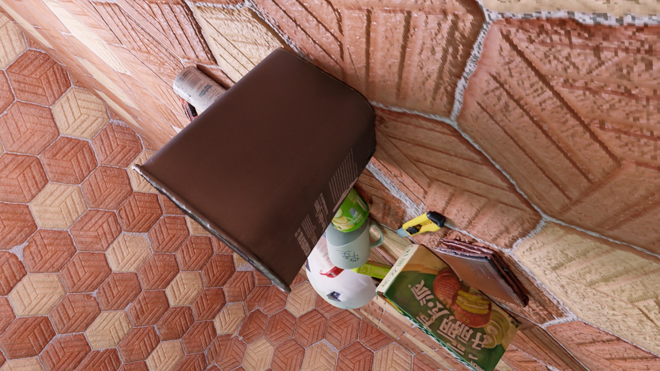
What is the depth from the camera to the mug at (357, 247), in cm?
91.7
